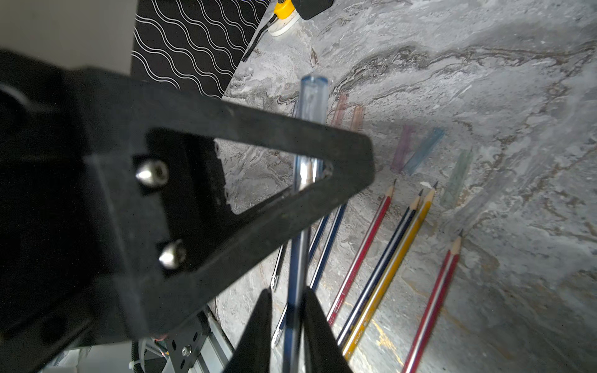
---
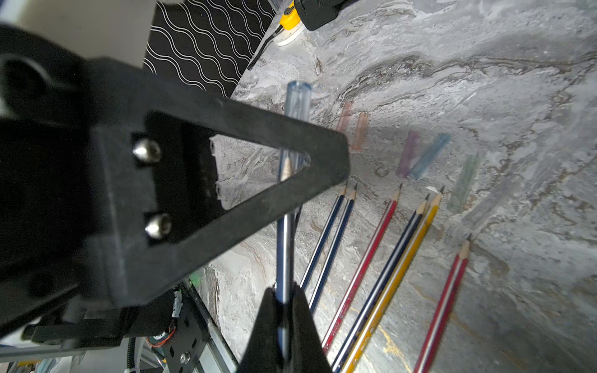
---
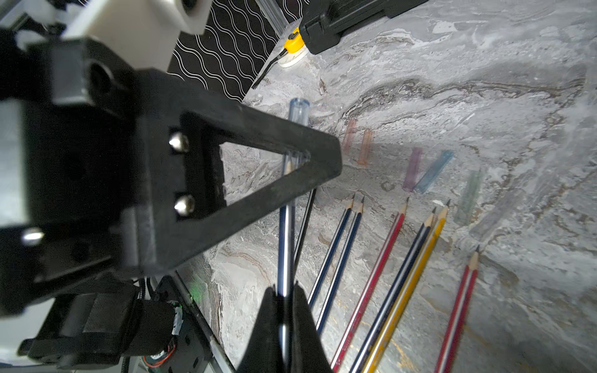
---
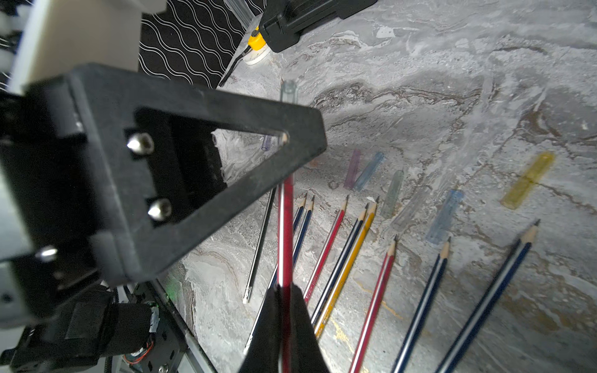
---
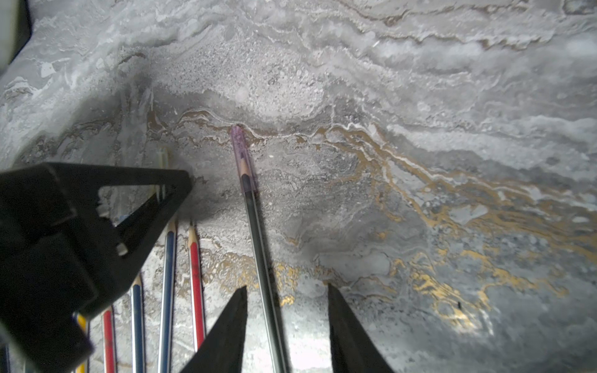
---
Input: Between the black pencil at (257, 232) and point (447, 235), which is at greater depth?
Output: Checking the black pencil at (257, 232) against point (447, 235), the farther from the camera turns out to be the black pencil at (257, 232).
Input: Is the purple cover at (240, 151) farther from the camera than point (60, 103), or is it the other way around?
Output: Given the purple cover at (240, 151) and point (60, 103), the farther one from the lens is point (60, 103).
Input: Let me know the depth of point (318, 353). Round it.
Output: Point (318, 353) has a depth from the camera of 5 in.
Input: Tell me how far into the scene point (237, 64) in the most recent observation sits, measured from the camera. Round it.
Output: The camera is separated from point (237, 64) in the most recent observation by 7 in.
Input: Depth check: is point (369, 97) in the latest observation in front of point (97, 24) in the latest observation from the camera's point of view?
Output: yep
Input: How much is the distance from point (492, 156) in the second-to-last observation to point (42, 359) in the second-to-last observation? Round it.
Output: The straight-line distance between point (492, 156) in the second-to-last observation and point (42, 359) in the second-to-last observation is 19 in.
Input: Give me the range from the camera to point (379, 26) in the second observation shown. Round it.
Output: The depth of point (379, 26) in the second observation shown is 13 in.
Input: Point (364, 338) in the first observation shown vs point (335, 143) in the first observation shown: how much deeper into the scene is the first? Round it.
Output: The additional distance from the camera to point (364, 338) in the first observation shown, beyond point (335, 143) in the first observation shown, is 4 in.
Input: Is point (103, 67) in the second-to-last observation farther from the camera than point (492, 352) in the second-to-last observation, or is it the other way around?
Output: Between point (103, 67) in the second-to-last observation and point (492, 352) in the second-to-last observation, the one lying at greater depth is point (492, 352) in the second-to-last observation.
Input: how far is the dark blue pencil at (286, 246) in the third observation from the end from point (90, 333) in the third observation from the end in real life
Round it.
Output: As the crow flies, point (90, 333) in the third observation from the end to the dark blue pencil at (286, 246) in the third observation from the end is 11 in.
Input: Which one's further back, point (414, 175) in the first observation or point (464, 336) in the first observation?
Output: Out of point (414, 175) in the first observation and point (464, 336) in the first observation, the one further from the camera is point (414, 175) in the first observation.
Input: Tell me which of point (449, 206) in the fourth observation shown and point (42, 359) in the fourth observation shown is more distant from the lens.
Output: Ranking point (449, 206) in the fourth observation shown and point (42, 359) in the fourth observation shown by depth, the farther comes out as point (42, 359) in the fourth observation shown.
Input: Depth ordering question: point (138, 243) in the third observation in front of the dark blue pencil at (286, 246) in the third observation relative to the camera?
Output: yep
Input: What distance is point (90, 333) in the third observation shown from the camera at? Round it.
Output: The scene depth at point (90, 333) in the third observation shown is 9 in.
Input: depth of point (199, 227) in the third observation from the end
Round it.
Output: The scene depth at point (199, 227) in the third observation from the end is 3 in.
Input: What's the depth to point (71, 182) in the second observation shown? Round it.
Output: The scene depth at point (71, 182) in the second observation shown is 2 in.
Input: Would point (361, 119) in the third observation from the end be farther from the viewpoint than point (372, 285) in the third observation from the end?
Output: yep
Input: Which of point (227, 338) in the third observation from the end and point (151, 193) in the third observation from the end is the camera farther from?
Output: Of point (227, 338) in the third observation from the end and point (151, 193) in the third observation from the end, the one with the larger depth is point (227, 338) in the third observation from the end.
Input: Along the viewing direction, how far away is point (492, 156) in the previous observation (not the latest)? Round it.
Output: From the lens, point (492, 156) in the previous observation (not the latest) is about 7 in away.
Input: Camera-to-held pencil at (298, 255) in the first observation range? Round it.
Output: The z-distance from the camera to the held pencil at (298, 255) in the first observation is 3 in.
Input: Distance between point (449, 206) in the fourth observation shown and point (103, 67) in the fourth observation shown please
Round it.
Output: In the real scene, point (449, 206) in the fourth observation shown and point (103, 67) in the fourth observation shown are separated by 9 in, point to point.
